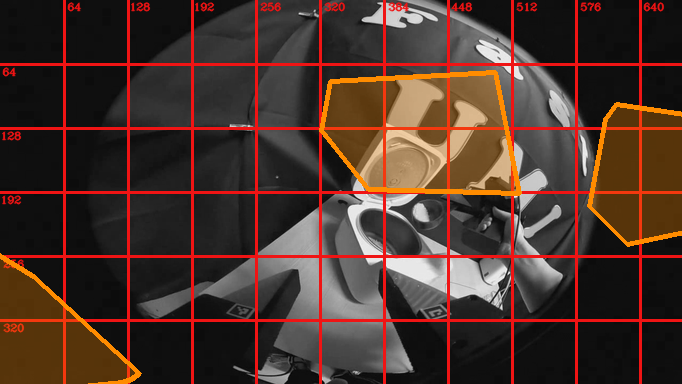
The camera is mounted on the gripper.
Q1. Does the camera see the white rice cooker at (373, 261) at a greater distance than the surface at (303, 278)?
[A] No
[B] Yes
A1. [A] No

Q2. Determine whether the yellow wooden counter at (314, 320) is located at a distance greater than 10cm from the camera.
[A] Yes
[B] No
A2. [A] Yes

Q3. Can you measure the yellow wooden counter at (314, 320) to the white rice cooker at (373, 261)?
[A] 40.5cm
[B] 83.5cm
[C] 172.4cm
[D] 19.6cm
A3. [D] 19.6cm

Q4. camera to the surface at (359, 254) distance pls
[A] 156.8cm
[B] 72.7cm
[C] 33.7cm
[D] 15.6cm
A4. [C] 33.7cm

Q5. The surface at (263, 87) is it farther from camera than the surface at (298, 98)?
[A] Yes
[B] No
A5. [B] No

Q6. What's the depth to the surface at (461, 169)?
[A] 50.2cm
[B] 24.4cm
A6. [A] 50.2cm

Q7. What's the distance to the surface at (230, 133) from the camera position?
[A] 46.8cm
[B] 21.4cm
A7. [A] 46.8cm

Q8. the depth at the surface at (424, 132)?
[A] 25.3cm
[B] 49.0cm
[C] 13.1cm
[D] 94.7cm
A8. [B] 49.0cm

